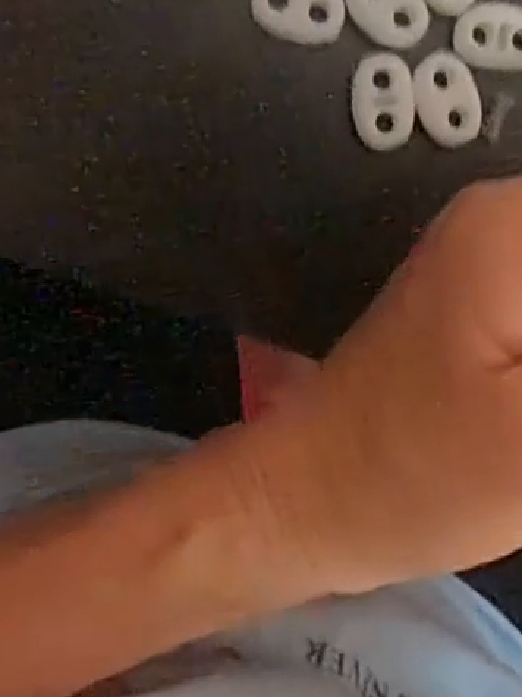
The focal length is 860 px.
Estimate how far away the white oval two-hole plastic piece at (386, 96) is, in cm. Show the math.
Edges: (378, 52), (386, 151)
Real span ≈ 2.4 cm
Span in pixels = √((386 - 378)² + (151 - 52)²) = 99 px
Depth = focal length · real span / span in pixels = 860 · 2.4 / 99 = 20.8 cm
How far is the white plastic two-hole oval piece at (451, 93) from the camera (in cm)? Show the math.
Edges: (447, 51), (447, 148)
Real span ≈ 2.4 cm
Span in pixels = 148 - 51 = 97 px
Depth = focal length · real span / span in pixels = 860 · 2.4 / 97 = 21.3 cm
